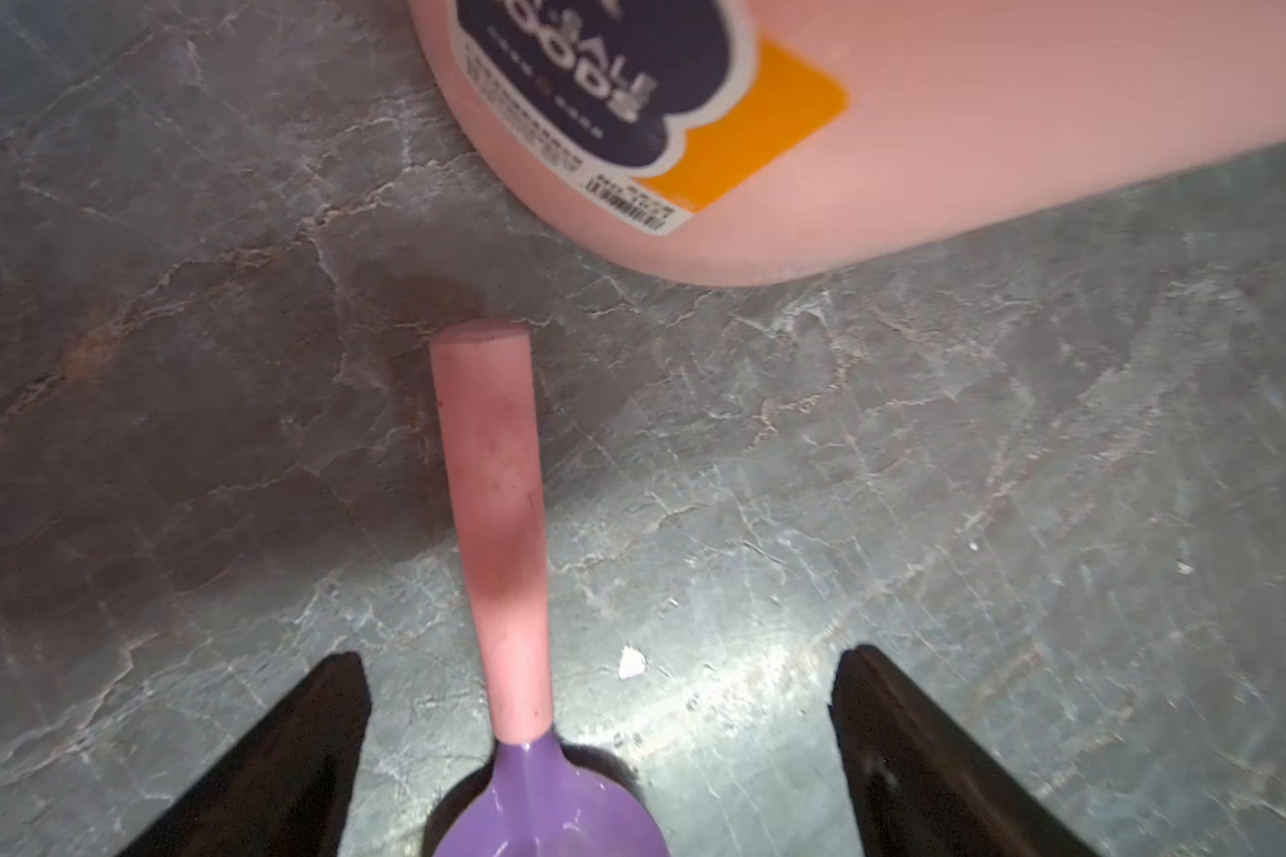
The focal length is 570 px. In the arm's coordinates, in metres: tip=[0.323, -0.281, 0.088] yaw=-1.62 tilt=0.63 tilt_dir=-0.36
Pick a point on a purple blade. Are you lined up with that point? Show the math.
Purple blade: at (552, 814)
Spot straight below the gripper: (553, 586)
Gap right in the image ≈ 0.003 m
Gap up in the image ≈ -0.060 m
Image right, in the arm's axes = (cos(yaw), sin(yaw)) = (cos(-1.62), sin(-1.62)) = (-0.049, -0.999)
Image up, in the arm's axes = (-sin(yaw), cos(yaw)) = (0.999, -0.049)
Move = gap right × image right + gap up × image up = 0.003 × (-0.049, -0.999) + (-0.060) × (0.999, -0.049) = (-0.060, 0.000) m
New position = tip + move = (0.323, -0.281) + (-0.060, 0.000) = (0.263, -0.281) m
Distance to move = √((-0.060)² + 0.000²) = 0.060 m
Lined up (within 0.02 m)? 0.060 ≥ 0.02, so no
